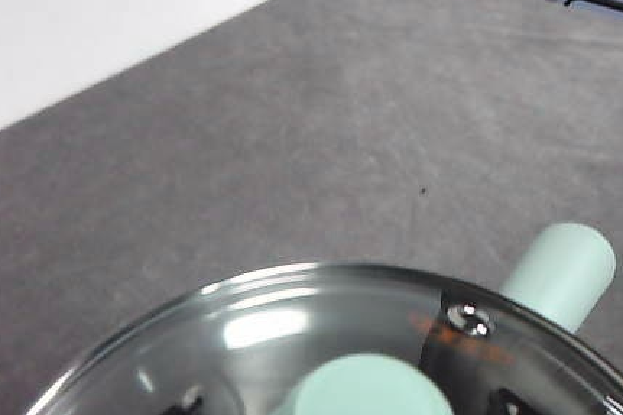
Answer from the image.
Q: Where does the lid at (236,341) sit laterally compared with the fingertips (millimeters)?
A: left 32mm
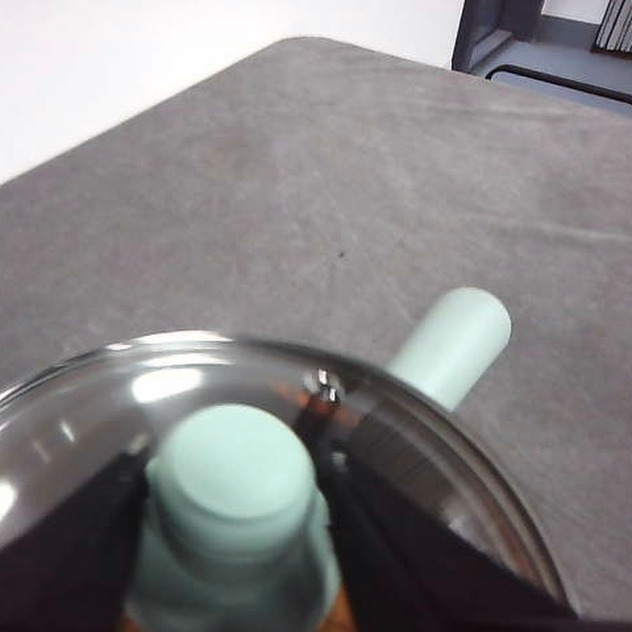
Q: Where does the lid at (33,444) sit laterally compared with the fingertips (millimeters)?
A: left 59mm
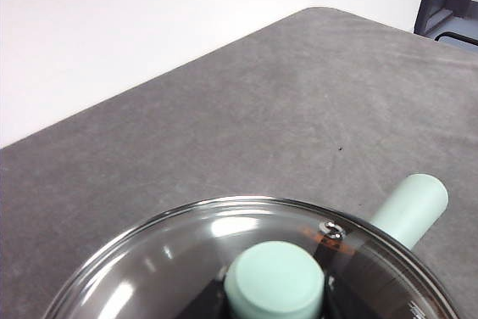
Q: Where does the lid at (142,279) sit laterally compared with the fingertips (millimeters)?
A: left 57mm
